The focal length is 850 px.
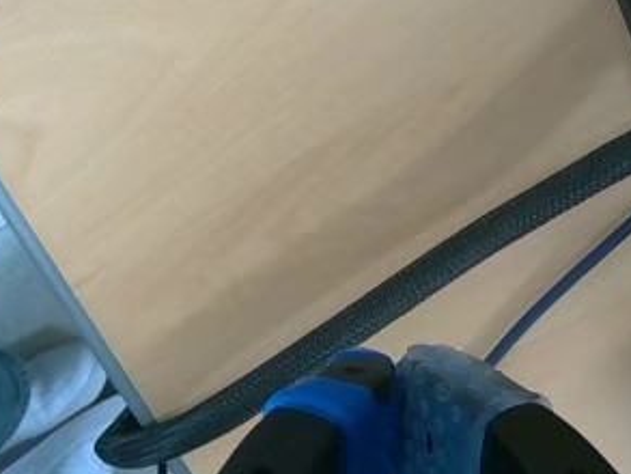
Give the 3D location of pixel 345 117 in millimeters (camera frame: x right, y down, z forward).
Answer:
(12, -45, 337)

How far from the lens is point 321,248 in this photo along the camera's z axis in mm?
346

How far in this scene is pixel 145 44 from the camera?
0.329m

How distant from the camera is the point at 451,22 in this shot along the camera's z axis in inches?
13.07

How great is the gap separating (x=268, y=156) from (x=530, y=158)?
0.341 feet

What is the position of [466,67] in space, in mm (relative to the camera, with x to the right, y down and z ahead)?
(58, -64, 335)

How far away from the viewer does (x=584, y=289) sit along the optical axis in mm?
354

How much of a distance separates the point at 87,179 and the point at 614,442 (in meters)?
0.252

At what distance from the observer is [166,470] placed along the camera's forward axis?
37.6cm

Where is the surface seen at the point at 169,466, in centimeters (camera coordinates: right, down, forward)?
(-6.5, 10.1, 36.5)

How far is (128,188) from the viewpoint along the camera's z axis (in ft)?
1.112

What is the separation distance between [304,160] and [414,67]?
0.055 metres

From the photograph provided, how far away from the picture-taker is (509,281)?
35.2 cm

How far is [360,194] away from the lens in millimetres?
342

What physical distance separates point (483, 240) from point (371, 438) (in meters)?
0.210

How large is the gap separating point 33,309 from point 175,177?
0.856 meters

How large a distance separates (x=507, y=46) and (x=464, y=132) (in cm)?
3.5

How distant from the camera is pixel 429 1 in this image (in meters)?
0.331
